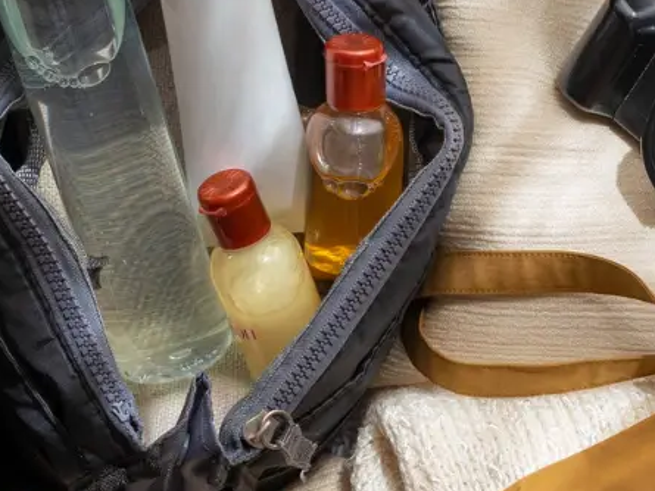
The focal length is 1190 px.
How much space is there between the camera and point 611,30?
24.7 inches

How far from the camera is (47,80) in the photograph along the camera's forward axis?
0.58 meters

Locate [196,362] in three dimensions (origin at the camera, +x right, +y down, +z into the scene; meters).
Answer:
(-0.07, 0.06, 0.64)

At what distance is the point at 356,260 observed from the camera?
57 centimetres

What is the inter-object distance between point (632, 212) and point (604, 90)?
69mm

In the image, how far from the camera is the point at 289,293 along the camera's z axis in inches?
22.9

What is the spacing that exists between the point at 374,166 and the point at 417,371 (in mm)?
119

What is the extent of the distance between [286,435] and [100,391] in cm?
9

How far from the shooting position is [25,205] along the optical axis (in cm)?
57

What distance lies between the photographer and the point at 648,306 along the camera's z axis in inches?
23.7

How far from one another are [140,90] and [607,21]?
0.80ft

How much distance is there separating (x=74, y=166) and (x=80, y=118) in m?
0.02

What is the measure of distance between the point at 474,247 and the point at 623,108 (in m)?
0.11

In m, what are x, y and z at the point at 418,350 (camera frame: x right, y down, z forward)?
(0.05, 0.06, 0.63)

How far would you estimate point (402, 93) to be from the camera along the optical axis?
0.59 meters

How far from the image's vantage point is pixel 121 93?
0.59m

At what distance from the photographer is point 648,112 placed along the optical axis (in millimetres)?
627

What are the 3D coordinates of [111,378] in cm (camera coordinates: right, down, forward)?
(-10, 6, 58)
